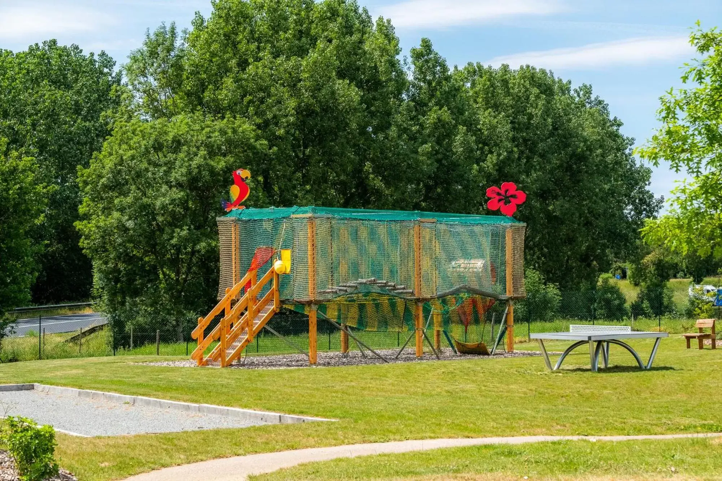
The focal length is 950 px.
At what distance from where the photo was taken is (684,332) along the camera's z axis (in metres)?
39.3

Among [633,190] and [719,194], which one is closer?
[719,194]

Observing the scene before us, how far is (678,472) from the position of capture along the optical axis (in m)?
10.1

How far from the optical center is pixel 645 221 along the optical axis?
3028cm

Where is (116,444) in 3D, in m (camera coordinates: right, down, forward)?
(-3.25, 2.71, 12.64)

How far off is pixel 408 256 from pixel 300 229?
144 inches

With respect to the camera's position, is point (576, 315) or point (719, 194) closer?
point (719, 194)

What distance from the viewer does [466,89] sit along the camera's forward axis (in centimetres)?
6150

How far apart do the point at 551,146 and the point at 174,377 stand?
136 feet

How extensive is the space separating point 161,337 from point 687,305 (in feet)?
85.2

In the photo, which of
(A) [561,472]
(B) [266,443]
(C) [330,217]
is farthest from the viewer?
(C) [330,217]

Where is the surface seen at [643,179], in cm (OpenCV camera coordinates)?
(2156, -465, 7256)

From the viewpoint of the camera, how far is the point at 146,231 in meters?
39.1

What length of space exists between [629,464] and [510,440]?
95.0 inches

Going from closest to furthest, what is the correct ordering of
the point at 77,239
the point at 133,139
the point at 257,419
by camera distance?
1. the point at 257,419
2. the point at 133,139
3. the point at 77,239

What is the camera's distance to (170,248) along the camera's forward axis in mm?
40000

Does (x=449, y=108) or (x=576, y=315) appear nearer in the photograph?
(x=576, y=315)

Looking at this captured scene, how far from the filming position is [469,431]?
44.2 ft

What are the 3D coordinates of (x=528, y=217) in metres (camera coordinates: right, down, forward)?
(10.25, -1.39, 58.31)

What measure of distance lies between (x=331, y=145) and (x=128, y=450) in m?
33.3

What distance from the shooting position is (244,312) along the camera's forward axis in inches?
1097

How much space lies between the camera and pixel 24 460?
9.91 m

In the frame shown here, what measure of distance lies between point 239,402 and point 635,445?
7.41 m
